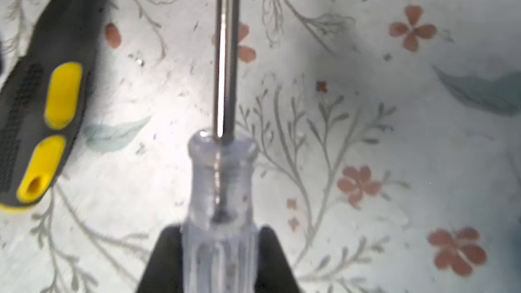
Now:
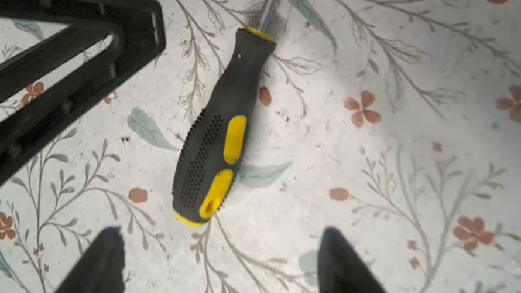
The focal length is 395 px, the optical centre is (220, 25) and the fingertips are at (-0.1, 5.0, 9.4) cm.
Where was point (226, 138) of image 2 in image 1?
[48, 94]
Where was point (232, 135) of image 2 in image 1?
[57, 90]
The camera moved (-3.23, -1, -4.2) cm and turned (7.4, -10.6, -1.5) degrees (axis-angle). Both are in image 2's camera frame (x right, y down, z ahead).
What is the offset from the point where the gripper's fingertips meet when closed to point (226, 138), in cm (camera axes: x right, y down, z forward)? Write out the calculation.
Match in image 1: (48, 94)
Lens distortion: small
With the camera's turn undone = (48, 94) rotated by (-7.4, 10.6, 1.5) degrees = (123, 139)
Shift in x = 123 - 226 = -103 px
Pixels from centre = 123 - 220 = -97 px
Depth = (focal length * move right - pixels from centre * move ahead) / shift = (395 * (-3.23) - (-97) * (-4.2)) / (-103) = (-1275.85 - 407.4) / (-103) = -1683.25 / (-103) = 16.3 cm
Right of the camera ~ 0.2 cm
Down from the camera ~ 4.4 cm
Offset = (right, down, depth) - fingertips = (0.2, 4.4, 16.3) - (-0.1, 5.0, 9.4) = (0.3, -0.6, 6.9) cm
Is that point where the fingertips would close? no
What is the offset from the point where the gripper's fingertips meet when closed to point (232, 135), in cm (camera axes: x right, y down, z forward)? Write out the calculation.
Match in image 1: (57, 90)
Lens distortion: small
With the camera's turn undone = (57, 90) rotated by (-7.4, 10.6, 1.5) degrees = (132, 135)
Shift in x = 132 - 232 = -100 px
Pixels from centre = 132 - 220 = -88 px
Depth = (focal length * move right - pixels from centre * move ahead) / shift = (395 * (-3.23) - (-88) * (-4.2)) / (-100) = (-1275.85 - 369.6) / (-100) = -1645.45 / (-100) = 16.5 cm
Right of the camera ~ 0.5 cm
Down from the camera ~ 4.3 cm
Offset = (right, down, depth) - fingertips = (0.5, 4.3, 16.5) - (-0.1, 5.0, 9.4) = (0.6, -0.7, 7.1) cm
Is that point where the fingertips would close? no
